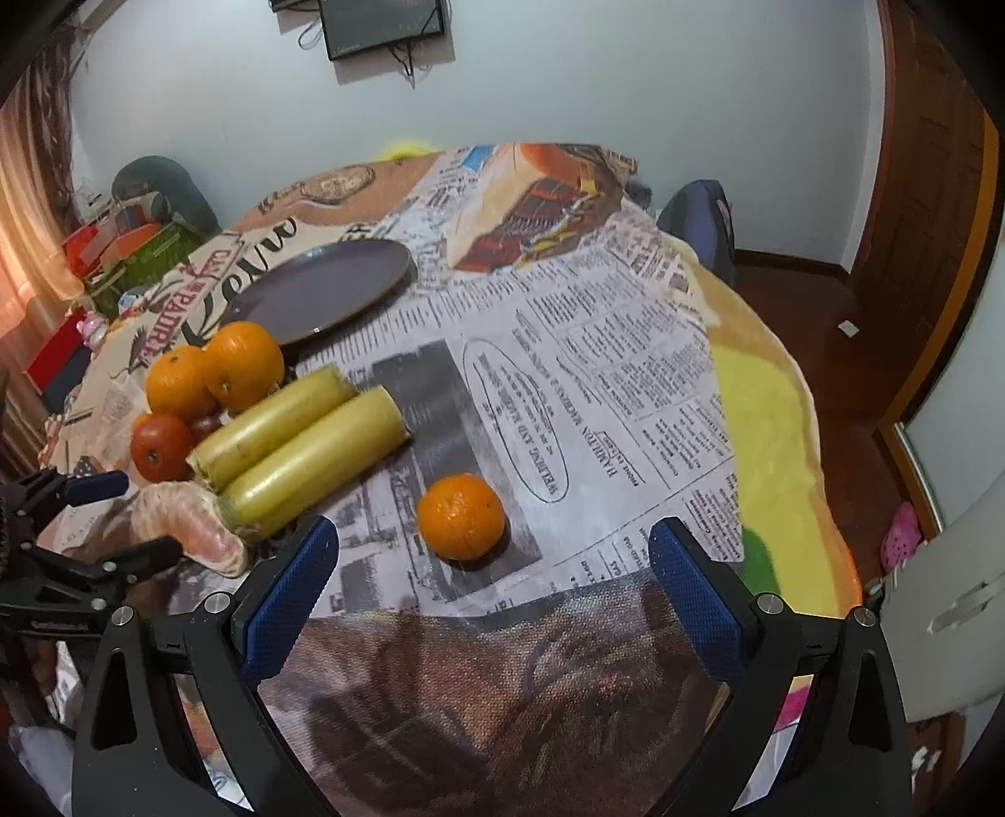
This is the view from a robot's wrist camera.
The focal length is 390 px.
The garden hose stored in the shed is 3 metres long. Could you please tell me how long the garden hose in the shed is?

3 metres

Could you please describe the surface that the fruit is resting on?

The fruit is resting on a surface covered with a cloth printed with newspaper text and colourful pictures.

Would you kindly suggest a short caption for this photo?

Gripper reaching towards fruit on a patterned cloth

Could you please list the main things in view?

In view are several oranges, a tomato-like red fruit, two pale green-yellow stalk pieces, a peeled citrus piece, a dark round plate, a printed cloth and a black gripper with blue pads.

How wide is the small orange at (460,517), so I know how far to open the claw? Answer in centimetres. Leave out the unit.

3.6

